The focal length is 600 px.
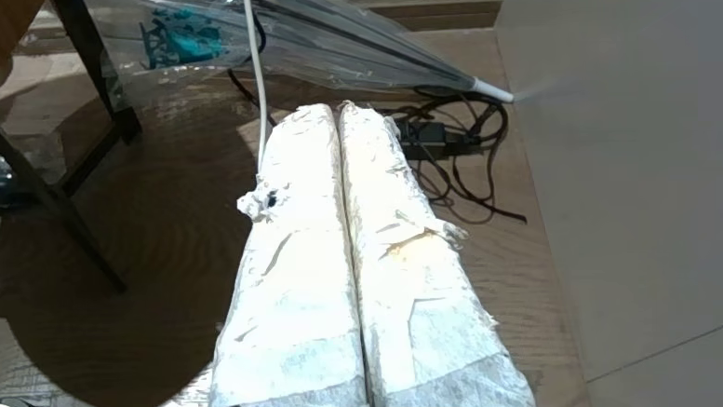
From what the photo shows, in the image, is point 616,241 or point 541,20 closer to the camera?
point 616,241

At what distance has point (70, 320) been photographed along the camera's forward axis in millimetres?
689

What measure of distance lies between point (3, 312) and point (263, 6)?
49.6cm

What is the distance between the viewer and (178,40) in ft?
2.318

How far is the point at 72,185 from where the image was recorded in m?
0.740

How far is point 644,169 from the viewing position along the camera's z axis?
0.546 meters

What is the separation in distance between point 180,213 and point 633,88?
1.727 ft

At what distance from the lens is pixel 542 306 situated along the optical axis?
0.734 m

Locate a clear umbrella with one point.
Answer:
(281, 32)

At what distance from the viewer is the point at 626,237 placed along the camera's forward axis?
582mm

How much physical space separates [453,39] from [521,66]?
5.25 inches

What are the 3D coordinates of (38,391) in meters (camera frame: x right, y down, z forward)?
(-0.370, 0.216, 0.655)

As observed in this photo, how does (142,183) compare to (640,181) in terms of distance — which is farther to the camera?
(142,183)

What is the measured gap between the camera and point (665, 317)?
530mm

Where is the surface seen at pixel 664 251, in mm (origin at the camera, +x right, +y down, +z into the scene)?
(243, 38, 525)

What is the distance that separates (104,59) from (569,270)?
58.4 centimetres

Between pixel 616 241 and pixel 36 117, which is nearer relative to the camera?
pixel 616 241

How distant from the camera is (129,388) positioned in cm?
66.5
